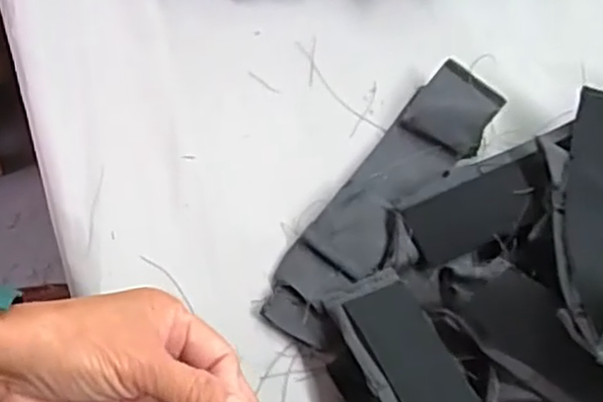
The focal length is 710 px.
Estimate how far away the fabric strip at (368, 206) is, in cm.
43.2
